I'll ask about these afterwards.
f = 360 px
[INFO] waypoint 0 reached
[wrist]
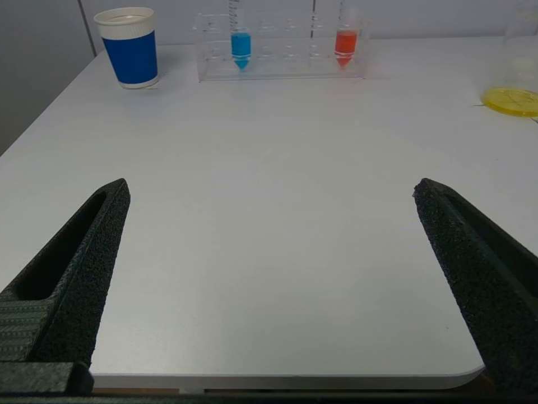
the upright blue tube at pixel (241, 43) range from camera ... 51 cm.
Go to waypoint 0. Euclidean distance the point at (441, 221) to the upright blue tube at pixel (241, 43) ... 47 cm.
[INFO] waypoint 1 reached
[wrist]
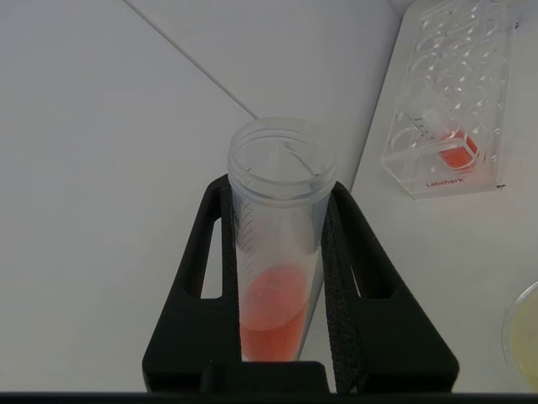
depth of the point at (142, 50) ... 34 cm.
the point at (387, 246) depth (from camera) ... 41 cm.
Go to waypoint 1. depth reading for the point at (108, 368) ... 29 cm.
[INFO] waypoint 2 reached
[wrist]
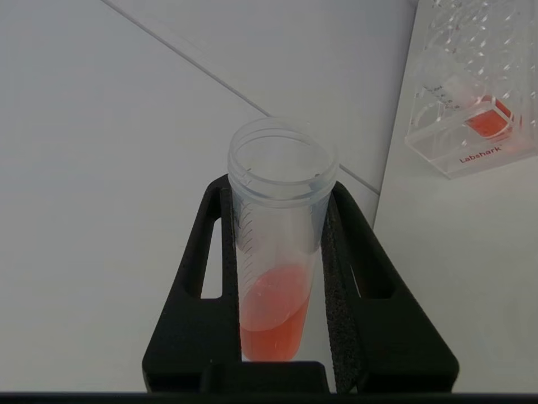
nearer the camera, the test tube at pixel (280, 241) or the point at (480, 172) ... The test tube at pixel (280, 241).
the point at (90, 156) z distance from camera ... 31 cm.
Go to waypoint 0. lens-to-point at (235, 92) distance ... 50 cm.
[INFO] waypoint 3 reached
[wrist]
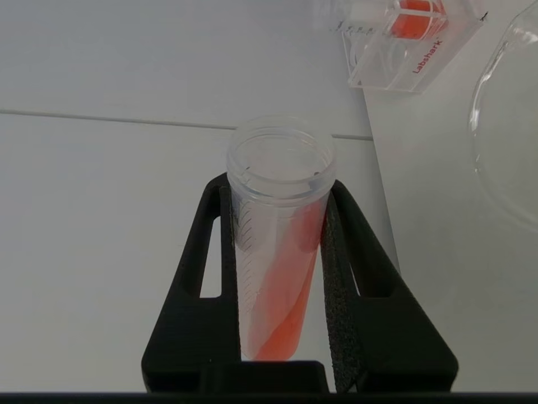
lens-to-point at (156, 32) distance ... 45 cm.
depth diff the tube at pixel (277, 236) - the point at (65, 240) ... -23 cm.
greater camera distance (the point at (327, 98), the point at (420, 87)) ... The point at (327, 98).
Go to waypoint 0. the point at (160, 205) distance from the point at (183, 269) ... 8 cm.
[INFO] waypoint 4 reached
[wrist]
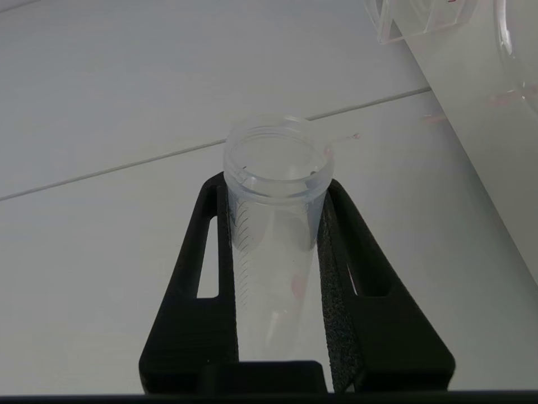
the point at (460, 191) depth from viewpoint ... 37 cm.
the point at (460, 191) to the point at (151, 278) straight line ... 33 cm.
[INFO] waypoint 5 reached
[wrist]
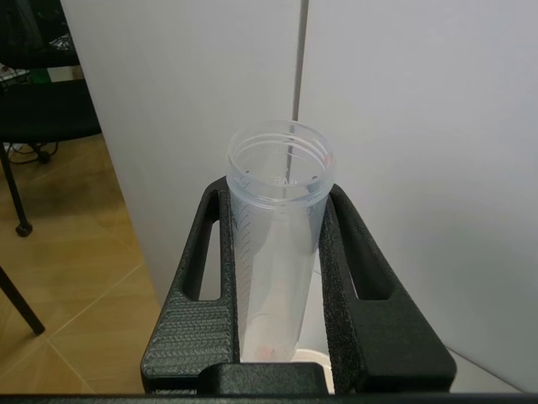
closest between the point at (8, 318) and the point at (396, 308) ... The point at (396, 308).
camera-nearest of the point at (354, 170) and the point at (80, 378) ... The point at (354, 170).
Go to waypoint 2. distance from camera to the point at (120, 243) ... 30 cm.
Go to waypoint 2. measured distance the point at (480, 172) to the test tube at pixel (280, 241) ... 32 cm.
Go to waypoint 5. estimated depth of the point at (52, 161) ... 192 cm.
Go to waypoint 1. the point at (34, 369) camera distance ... 26 cm.
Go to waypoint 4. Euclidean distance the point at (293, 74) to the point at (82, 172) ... 29 cm.
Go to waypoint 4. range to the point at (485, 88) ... 31 cm.
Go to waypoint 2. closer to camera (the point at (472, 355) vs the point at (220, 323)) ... The point at (220, 323).
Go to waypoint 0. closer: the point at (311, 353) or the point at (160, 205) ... The point at (311, 353).
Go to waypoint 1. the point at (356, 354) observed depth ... 7 cm.
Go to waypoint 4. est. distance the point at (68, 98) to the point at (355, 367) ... 53 cm.
